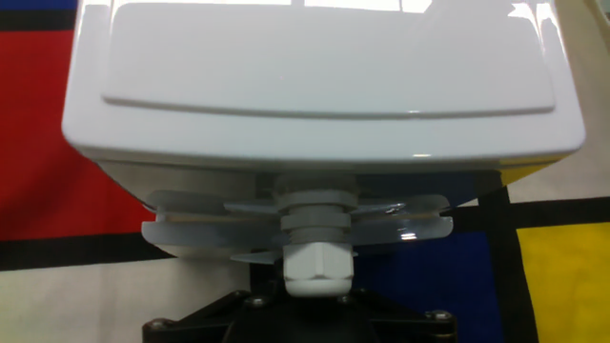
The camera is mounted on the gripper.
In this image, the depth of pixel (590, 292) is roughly 338 millimetres.
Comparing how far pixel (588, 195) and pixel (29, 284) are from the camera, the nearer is pixel (29, 284).
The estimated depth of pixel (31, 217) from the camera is 304 millimetres.
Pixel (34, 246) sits 299 millimetres from the camera.
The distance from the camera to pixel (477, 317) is 323 millimetres.
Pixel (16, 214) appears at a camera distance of 303 millimetres.
